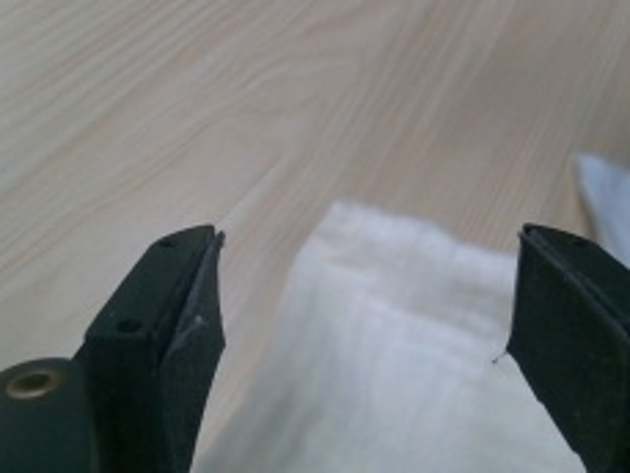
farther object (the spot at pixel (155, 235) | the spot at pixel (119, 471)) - The spot at pixel (155, 235)
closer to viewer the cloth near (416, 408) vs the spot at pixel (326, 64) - The cloth near (416, 408)
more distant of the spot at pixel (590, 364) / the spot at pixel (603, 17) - The spot at pixel (603, 17)
